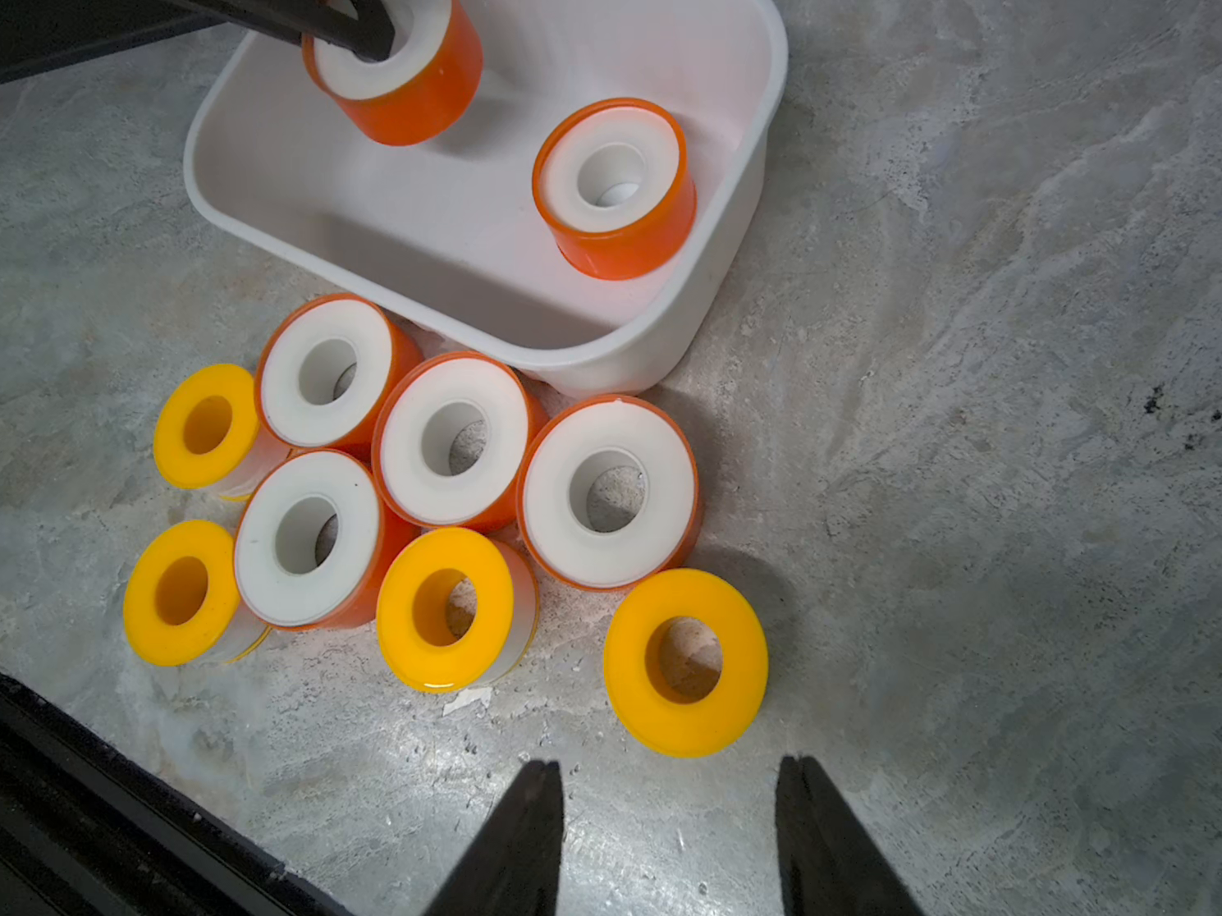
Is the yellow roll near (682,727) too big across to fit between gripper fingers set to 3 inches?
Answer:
No
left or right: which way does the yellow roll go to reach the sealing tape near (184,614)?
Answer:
Left
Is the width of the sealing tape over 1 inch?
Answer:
Yes
